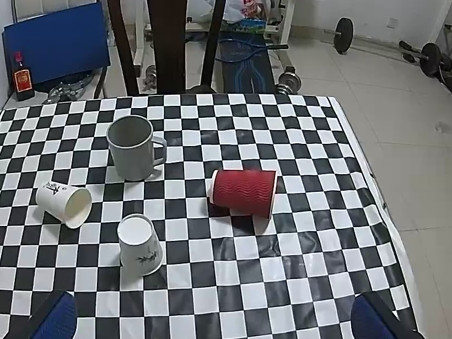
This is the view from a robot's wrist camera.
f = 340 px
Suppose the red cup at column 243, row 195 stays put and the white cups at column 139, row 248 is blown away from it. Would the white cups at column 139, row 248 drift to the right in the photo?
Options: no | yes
no
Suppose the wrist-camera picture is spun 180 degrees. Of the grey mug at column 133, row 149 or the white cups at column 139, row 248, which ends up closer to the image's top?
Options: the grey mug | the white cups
the white cups
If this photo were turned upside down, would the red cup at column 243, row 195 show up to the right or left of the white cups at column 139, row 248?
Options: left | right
left
